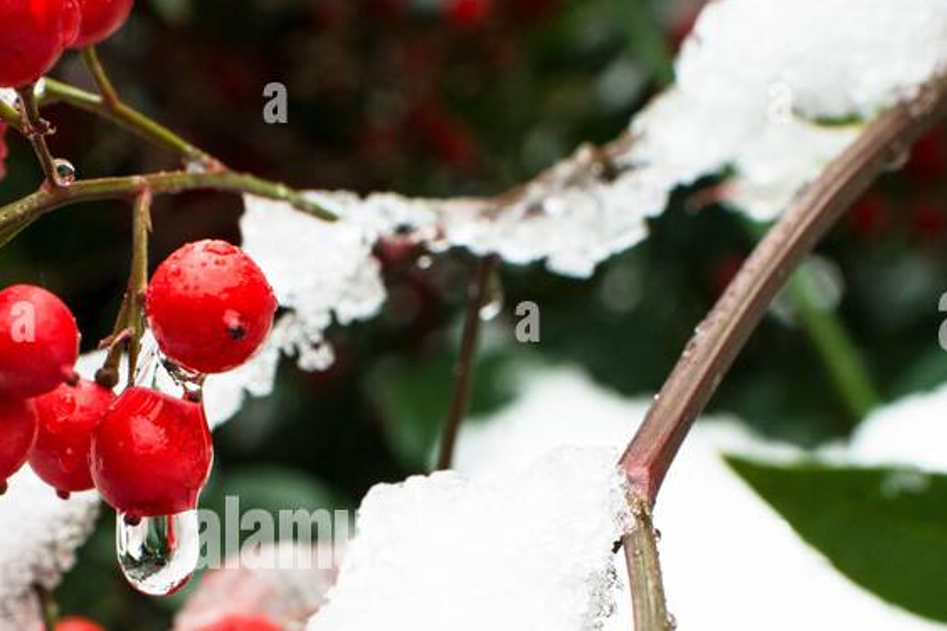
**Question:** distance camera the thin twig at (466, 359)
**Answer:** Approx. 188 millimetres

